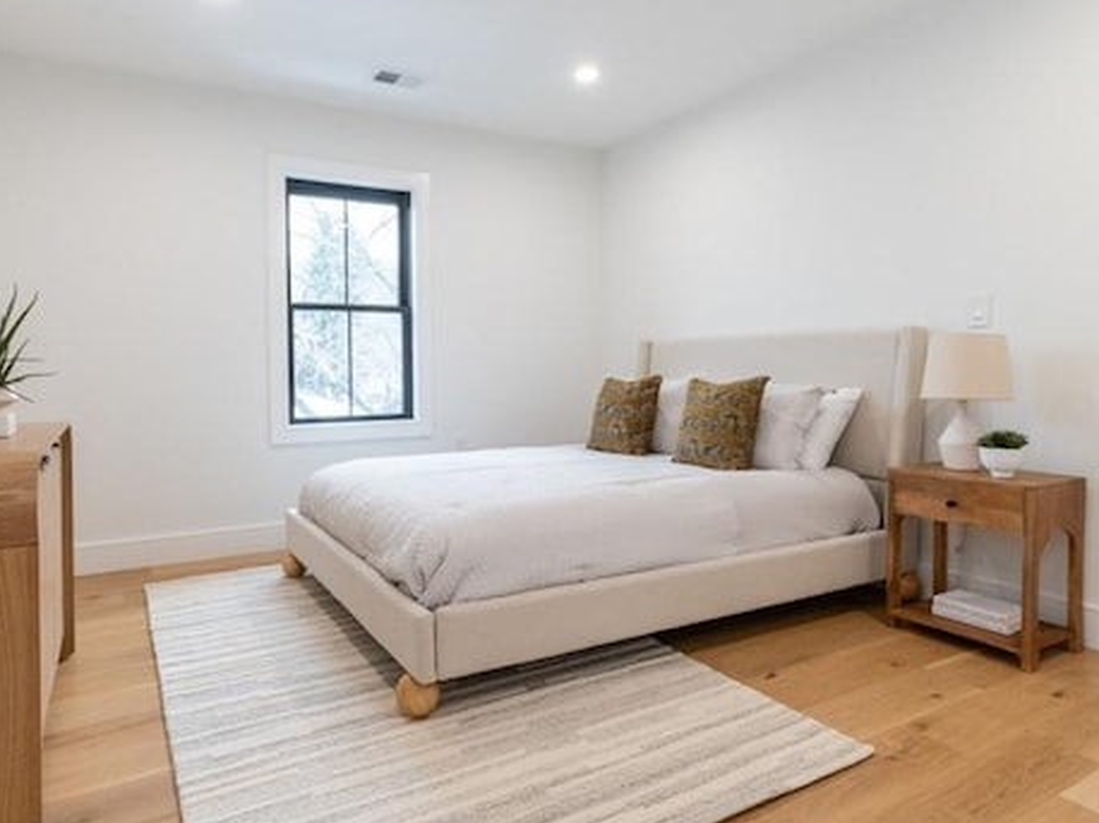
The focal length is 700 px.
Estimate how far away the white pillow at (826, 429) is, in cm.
308.4
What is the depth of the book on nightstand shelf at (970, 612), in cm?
252.9
